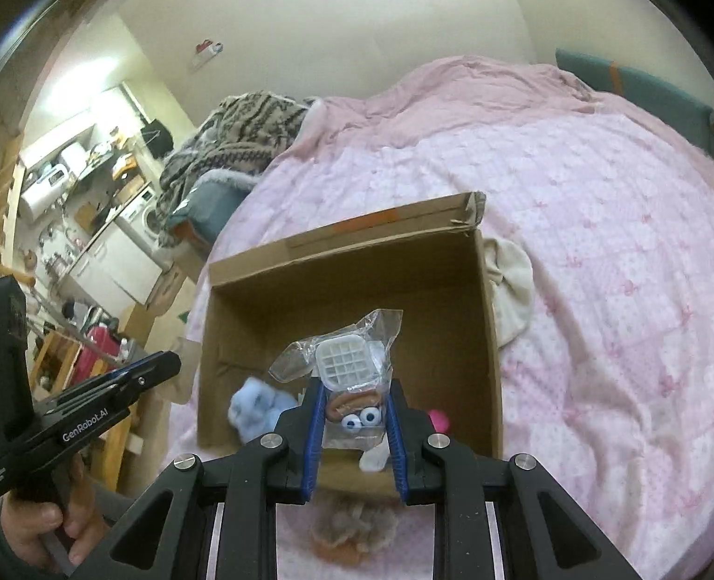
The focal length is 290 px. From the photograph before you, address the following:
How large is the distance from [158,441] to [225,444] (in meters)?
1.31

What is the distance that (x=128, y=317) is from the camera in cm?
169.7

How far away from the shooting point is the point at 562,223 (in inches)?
13.34

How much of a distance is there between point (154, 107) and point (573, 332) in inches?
153.90

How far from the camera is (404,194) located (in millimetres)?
562

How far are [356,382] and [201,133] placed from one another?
1.30 meters

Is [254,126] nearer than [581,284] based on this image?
No

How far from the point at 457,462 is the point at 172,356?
0.664 feet

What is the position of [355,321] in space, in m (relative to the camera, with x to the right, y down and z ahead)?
(-0.002, 0.036, 0.325)

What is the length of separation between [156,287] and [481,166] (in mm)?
2885

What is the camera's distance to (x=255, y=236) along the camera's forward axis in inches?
23.23

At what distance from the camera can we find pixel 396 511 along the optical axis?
0.663 ft

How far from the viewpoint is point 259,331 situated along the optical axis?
36.3 centimetres

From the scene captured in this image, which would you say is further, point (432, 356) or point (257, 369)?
point (257, 369)

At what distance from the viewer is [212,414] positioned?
265 mm

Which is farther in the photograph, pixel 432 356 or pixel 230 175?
pixel 230 175

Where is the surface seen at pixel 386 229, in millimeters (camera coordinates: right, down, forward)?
(41, -86, 401)

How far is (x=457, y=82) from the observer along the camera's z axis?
3.258ft

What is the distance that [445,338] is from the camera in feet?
0.90

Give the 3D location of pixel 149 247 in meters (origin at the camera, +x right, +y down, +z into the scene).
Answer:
(-2.028, -0.465, 2.263)

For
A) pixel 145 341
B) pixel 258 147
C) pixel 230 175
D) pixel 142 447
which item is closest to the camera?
pixel 230 175

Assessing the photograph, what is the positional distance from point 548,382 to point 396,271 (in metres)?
0.20

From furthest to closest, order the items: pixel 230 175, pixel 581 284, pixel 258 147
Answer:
pixel 258 147
pixel 230 175
pixel 581 284
